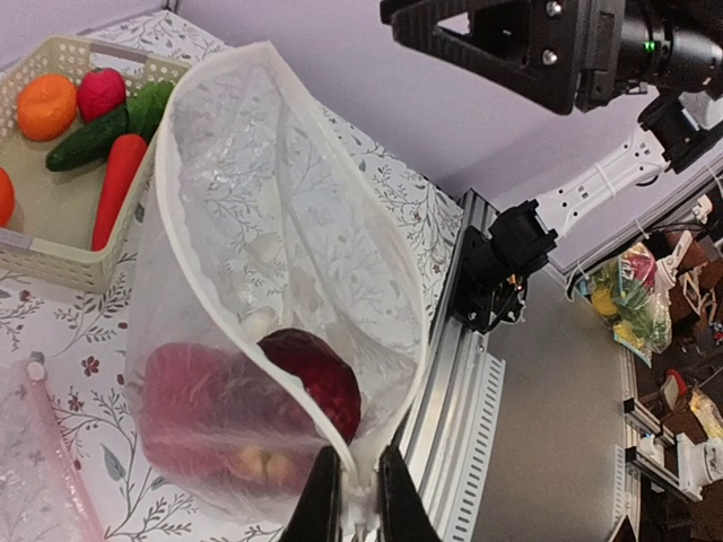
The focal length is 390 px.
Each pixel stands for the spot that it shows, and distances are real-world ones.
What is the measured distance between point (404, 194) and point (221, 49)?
1.375ft

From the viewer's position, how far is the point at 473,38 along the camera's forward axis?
143 mm

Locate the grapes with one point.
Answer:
(325, 381)

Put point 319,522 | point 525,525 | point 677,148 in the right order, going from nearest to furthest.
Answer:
point 319,522
point 677,148
point 525,525

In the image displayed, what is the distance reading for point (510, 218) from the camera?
472 millimetres

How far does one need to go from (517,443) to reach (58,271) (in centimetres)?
55.0

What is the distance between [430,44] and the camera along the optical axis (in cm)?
13.6

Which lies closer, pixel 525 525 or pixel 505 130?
pixel 525 525

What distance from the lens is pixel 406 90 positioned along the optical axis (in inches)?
24.30

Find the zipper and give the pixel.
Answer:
(170, 215)

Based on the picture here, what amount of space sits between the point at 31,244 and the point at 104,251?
0.060m

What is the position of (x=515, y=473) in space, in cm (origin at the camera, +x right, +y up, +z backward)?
(20.0, -26.4, -41.3)

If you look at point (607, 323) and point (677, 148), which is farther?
point (607, 323)

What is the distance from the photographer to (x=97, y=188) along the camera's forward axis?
1.122ft

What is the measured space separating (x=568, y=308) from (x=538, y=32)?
2.233 feet

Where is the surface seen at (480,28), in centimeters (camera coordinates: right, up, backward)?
(5.4, 10.4, -14.1)

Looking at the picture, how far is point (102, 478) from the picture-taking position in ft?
0.731

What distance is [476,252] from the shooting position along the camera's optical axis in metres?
0.546

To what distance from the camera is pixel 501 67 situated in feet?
0.448
